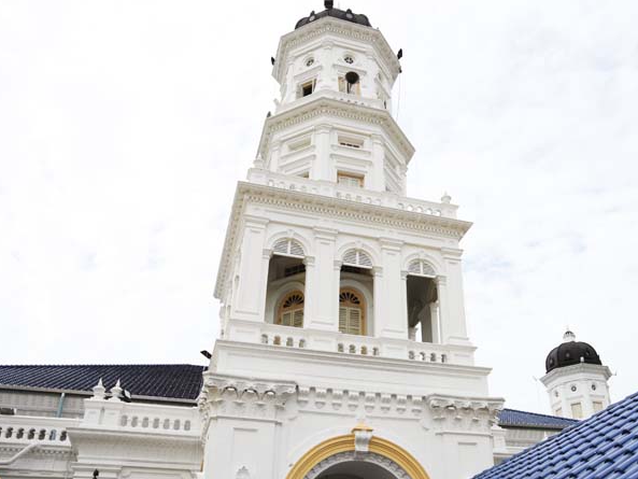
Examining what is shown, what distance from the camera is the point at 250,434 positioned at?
1516 centimetres

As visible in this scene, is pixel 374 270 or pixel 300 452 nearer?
pixel 300 452

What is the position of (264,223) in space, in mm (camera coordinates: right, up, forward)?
(-1526, 460, 18600)

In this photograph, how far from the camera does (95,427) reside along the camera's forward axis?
17.8 m

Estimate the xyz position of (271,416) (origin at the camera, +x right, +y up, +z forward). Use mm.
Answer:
(-1110, -4293, 15415)

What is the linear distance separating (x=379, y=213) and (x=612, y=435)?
44.9 feet

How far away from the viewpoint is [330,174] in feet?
68.5

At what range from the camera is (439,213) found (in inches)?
779

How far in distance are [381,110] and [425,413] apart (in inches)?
436

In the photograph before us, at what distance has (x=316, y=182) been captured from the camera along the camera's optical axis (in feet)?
63.9

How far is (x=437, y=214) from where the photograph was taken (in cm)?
1972

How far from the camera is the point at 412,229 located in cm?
1949

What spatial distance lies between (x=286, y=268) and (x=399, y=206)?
4.19m

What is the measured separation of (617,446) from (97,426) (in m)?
15.6

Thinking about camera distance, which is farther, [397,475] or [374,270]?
[374,270]

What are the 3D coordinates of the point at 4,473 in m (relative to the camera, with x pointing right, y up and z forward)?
(-8.35, -6.31, 18.04)

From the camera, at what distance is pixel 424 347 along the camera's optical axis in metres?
17.4

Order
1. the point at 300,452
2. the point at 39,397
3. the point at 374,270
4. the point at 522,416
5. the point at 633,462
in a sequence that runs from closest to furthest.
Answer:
the point at 633,462
the point at 300,452
the point at 374,270
the point at 39,397
the point at 522,416

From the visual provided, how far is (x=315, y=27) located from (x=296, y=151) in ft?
18.4

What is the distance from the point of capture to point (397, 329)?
17671 millimetres

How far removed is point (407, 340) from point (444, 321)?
152 cm

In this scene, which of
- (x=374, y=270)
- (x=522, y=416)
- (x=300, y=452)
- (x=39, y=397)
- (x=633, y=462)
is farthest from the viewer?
(x=522, y=416)

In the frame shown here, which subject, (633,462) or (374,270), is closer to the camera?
(633,462)
